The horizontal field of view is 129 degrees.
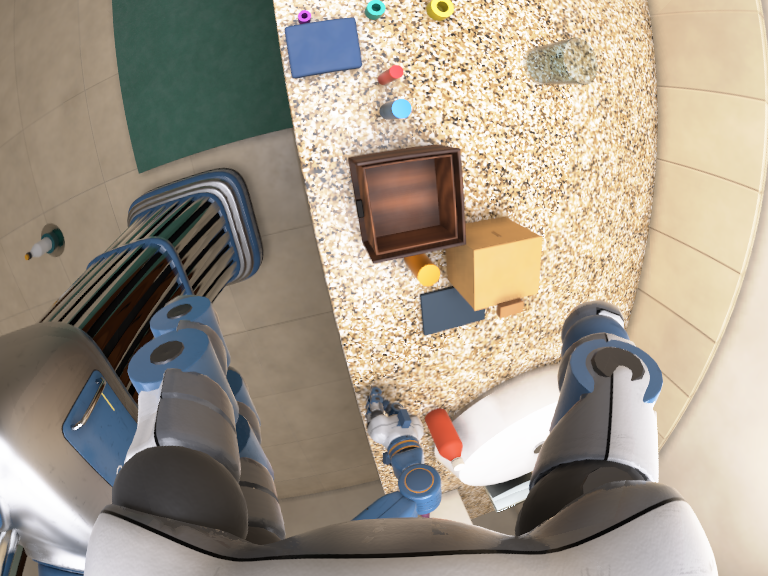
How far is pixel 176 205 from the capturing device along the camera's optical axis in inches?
39.77

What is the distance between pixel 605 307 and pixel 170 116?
150.6cm

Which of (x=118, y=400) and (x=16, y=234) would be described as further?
(x=16, y=234)

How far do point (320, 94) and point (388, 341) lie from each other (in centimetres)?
44.5

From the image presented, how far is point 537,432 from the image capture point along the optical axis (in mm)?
725

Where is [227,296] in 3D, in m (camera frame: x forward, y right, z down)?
(1.489, -0.737, 0.040)

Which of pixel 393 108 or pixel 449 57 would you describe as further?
pixel 449 57

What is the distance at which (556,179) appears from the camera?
22.30 inches

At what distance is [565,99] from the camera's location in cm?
49.7

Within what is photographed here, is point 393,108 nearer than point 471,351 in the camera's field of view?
Yes

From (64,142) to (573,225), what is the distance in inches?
76.46

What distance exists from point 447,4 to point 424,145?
9.16 inches

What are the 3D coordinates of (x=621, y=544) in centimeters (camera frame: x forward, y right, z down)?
(2.6, 2.9, 3.1)

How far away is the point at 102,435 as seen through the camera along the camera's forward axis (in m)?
0.32

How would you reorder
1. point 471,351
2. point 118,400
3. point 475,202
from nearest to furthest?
1. point 118,400
2. point 475,202
3. point 471,351

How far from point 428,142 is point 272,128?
957 millimetres

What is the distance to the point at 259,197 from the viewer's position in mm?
1331

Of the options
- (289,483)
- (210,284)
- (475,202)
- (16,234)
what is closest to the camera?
(475,202)

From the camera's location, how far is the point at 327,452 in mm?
2130

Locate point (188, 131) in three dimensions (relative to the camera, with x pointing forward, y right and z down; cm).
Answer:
(110.7, -78.2, -62.6)

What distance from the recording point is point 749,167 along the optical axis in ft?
1.16

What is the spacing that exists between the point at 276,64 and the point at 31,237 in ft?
5.00

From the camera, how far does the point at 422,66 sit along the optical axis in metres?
0.43
